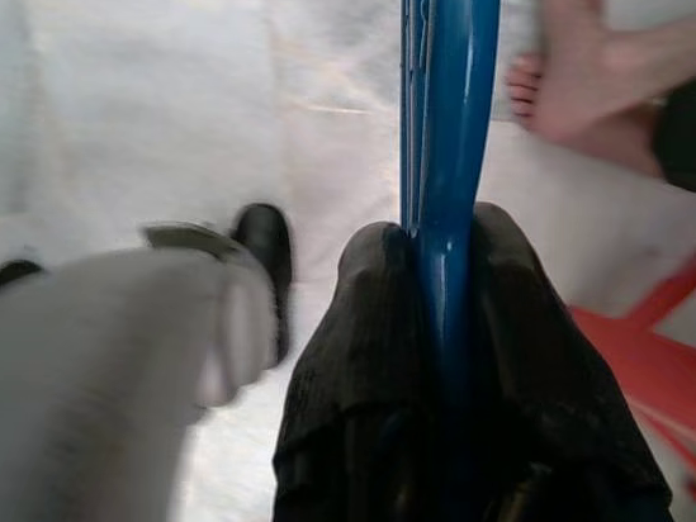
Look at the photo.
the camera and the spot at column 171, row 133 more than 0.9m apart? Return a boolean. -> false
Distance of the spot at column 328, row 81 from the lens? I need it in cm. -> Depth: 59.2cm.
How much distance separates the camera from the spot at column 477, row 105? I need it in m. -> Looks like 0.066m.
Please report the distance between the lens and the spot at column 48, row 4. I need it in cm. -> The depth is 57.2cm.
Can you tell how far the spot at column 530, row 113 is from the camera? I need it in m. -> 0.602m, roughly.
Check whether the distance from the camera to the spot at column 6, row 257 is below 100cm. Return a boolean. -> true
